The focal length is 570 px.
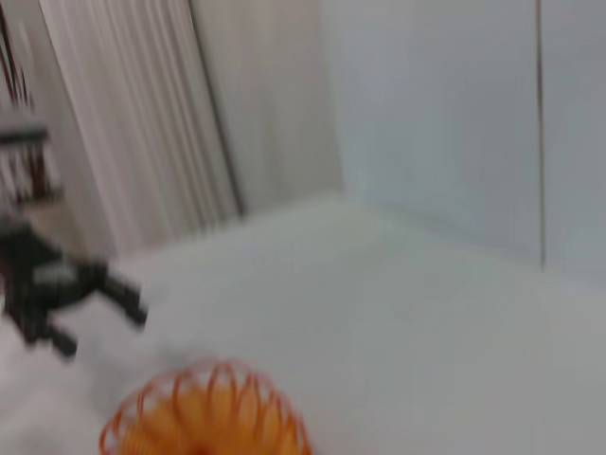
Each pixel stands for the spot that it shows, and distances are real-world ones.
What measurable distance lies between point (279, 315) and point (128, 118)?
1.110 m

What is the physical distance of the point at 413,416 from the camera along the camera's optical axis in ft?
1.371

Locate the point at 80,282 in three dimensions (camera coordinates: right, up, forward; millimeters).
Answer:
(-199, -47, 505)

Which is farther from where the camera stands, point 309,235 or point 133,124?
point 133,124

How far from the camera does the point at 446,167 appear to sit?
0.687 meters

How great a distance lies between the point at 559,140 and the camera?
525 millimetres

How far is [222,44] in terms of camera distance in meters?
1.434

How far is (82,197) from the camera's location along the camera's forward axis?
1703 mm

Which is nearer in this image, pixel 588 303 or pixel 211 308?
pixel 588 303

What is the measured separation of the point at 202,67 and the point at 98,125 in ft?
1.043

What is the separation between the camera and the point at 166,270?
2.482 ft

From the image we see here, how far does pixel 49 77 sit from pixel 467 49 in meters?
1.316

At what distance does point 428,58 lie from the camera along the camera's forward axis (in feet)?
2.147

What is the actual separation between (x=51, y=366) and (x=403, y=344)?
1.155 feet

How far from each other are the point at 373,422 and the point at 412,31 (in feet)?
1.466

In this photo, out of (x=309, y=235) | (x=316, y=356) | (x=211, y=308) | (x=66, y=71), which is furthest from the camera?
(x=66, y=71)

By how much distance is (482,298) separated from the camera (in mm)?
552

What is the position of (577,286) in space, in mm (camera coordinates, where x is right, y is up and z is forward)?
(251, -54, 541)

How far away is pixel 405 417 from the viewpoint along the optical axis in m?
0.418

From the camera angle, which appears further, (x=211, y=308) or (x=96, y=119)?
(x=96, y=119)

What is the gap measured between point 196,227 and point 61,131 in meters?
0.465

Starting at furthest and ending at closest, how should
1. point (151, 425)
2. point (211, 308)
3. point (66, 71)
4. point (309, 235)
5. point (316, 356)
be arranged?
point (66, 71) → point (309, 235) → point (211, 308) → point (316, 356) → point (151, 425)

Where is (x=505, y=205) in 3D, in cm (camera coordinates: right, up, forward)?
(21.1, 2.5, 62.0)
